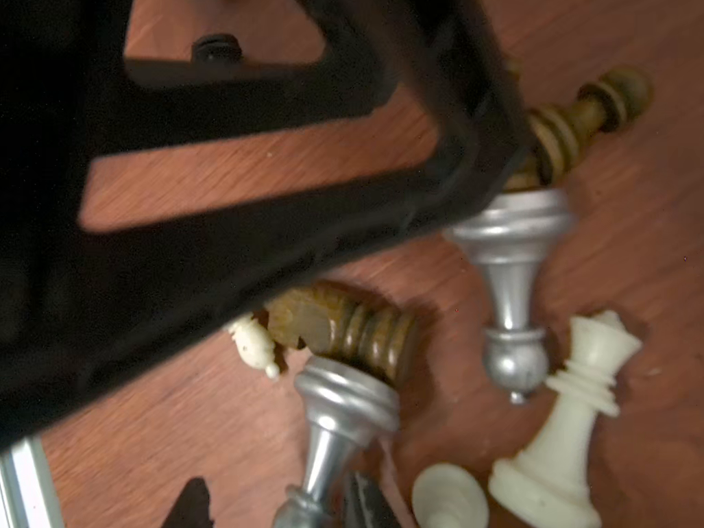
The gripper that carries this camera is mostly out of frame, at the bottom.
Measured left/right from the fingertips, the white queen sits 5cm to the right.
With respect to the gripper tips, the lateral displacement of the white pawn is 4cm to the right.
